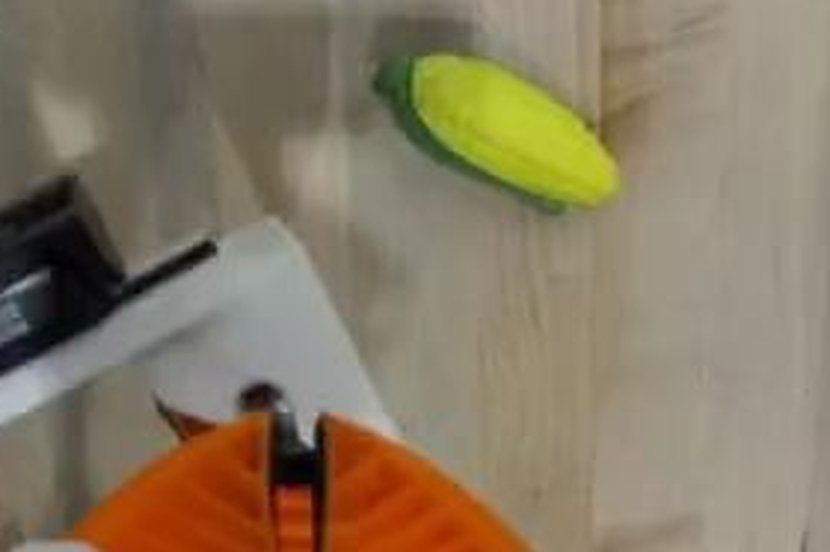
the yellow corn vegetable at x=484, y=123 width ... 0.034 meters
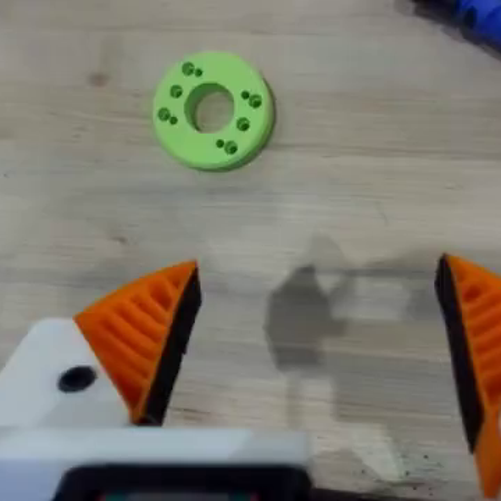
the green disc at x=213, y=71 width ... 0.091 meters
